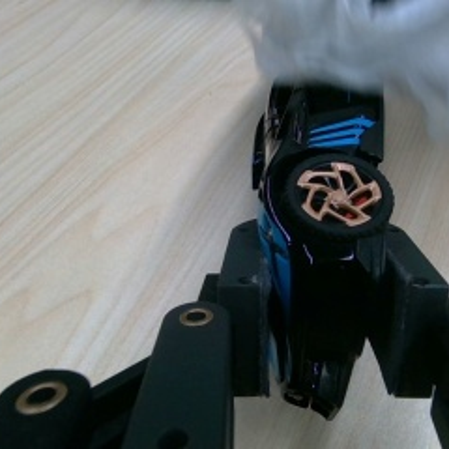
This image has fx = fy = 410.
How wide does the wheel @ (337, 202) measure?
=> To fit around the wheel @ (337, 202), the fingers should spread 2.0 centimetres.
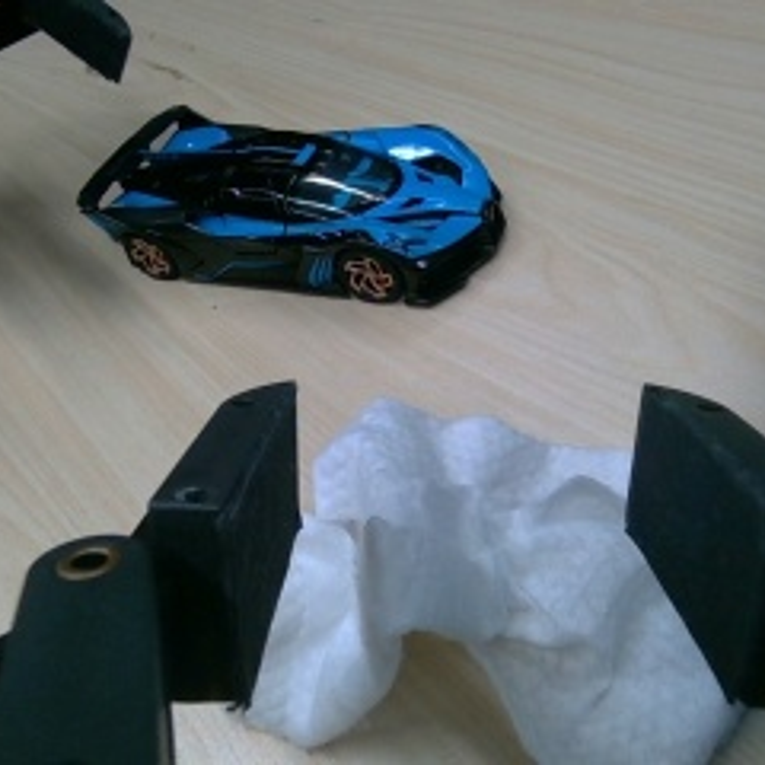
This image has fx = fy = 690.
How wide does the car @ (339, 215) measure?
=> To fit around the car @ (339, 215), the fingers should spread 5.6 centimetres.
